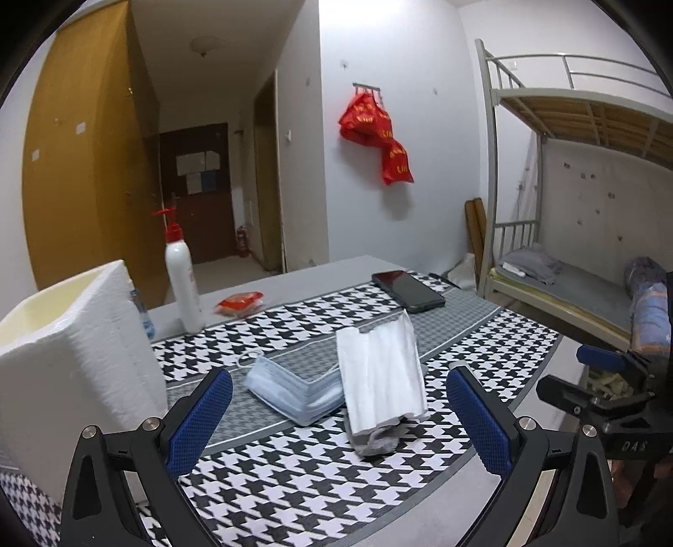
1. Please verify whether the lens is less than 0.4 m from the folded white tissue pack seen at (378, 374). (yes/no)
Yes.
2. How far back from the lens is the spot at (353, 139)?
~1.3 m.
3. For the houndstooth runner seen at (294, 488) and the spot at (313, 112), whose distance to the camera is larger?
The spot at (313, 112).
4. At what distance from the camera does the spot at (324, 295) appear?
~0.5 m.
